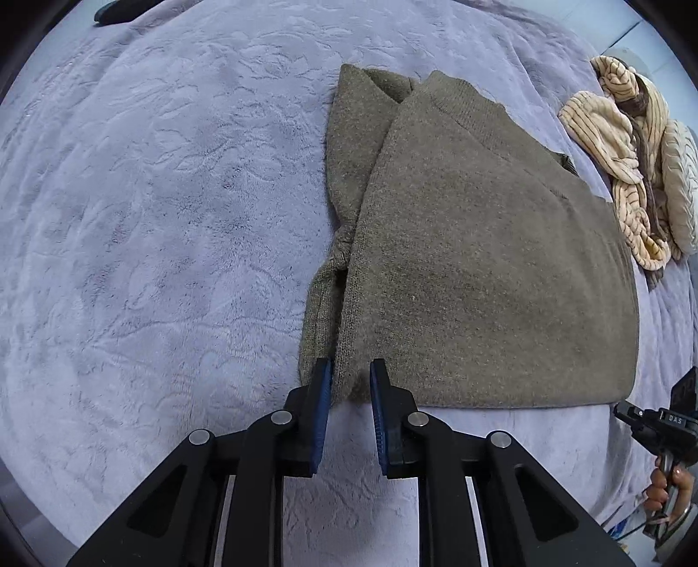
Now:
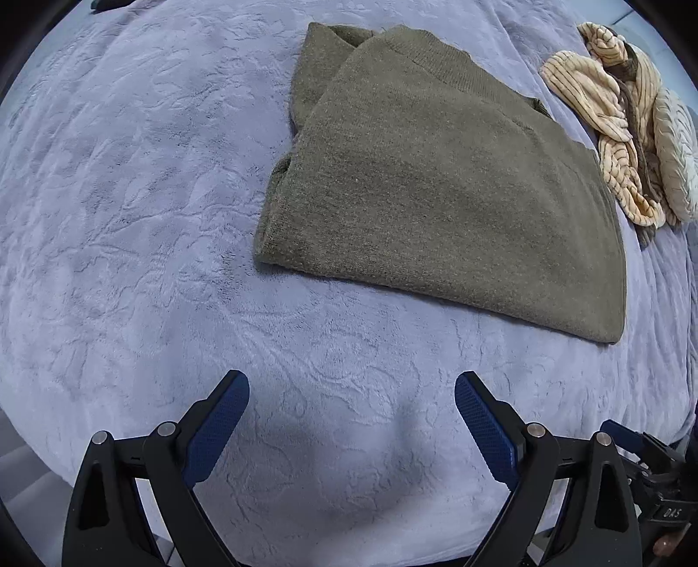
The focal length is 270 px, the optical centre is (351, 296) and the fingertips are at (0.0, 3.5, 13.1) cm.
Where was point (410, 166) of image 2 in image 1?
[468, 274]
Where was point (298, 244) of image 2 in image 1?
[352, 378]
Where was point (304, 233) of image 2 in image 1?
[360, 366]
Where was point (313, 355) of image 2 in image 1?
[366, 479]
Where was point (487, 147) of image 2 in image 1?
[534, 234]
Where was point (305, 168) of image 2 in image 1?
[365, 295]
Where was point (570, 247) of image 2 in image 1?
[597, 327]
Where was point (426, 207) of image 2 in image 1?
[479, 319]
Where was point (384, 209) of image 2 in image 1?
[439, 328]
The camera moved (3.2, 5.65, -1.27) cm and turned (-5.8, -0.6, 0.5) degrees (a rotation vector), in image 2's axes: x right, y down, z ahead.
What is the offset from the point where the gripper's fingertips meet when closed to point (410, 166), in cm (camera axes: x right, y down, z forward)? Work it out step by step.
Match in image 1: (468, 274)
Lens distortion: too large to triangulate
Estimated depth ≈ 16.1 cm
Right of the camera ≈ 3.9 cm
Down from the camera ≈ -8.7 cm
From the fingertips = (right, down, depth) − fingertips = (3.9, -8.7, 16.1) − (0.0, 3.5, 13.1) = (3.9, -12.2, 3.0) cm
Between the fingers? no
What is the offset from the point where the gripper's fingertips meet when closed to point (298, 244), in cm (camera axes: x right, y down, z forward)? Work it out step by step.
Match in image 1: (352, 378)
Lens distortion: small
Corrected for the turn = (352, 378) rotated by (5.8, 0.6, -0.5) degrees = (355, 349)
Parallax in y = 349 − 244 = 105 px
Pixels from centre = 349 − 296 = 53 px
Depth = (focal length × move down − pixels from centre × move ahead) ÷ parallax = (270 × 5.65 − 53 × (-1.27)) ÷ 105 = (1525.5 − (-67.31)) ÷ 105 = 1592.81 ÷ 105 = 15.2 cm
Right of the camera = (x − centre x) × depth ÷ focal length = (298 − 351) × 15.2 ÷ 270 = -3.0 cm
Down from the camera = (y − centre y) × depth ÷ focal length = (244 − 296) × 15.2 ÷ 270 = -2.9 cm
From the fingertips = (right, down, depth) − fingertips = (-3.0, -2.9, 15.2) − (0.0, 3.5, 13.1) = (-3.0, -6.4, 2.1) cm
Between the fingers? no
